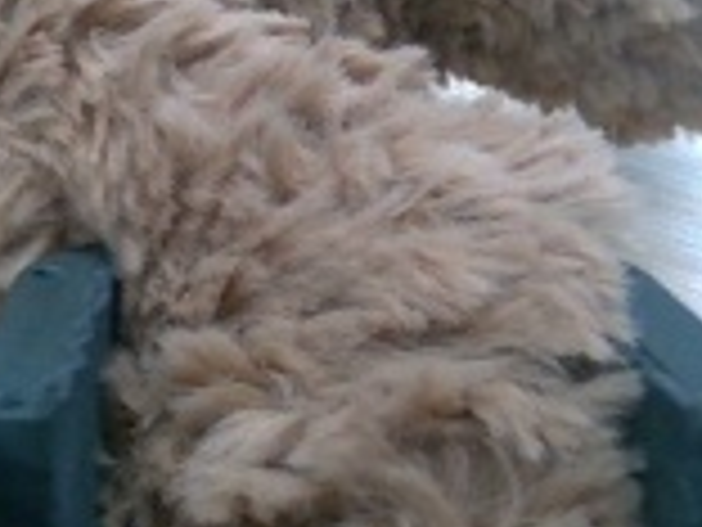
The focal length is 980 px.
the point at (560,159) depth ... 87 mm
depth of the point at (200,146) ... 84 mm
depth to the point at (537,213) ... 83 mm
viewer distance to the point at (578,60) ... 157 mm
the point at (227,497) range from camera ... 73 mm
the point at (398,403) depth from viewpoint ... 76 mm
direct distance the point at (578,60)–the point at (74,344) ... 108 mm
distance the point at (560,159) to the point at (537,213) ... 7 mm
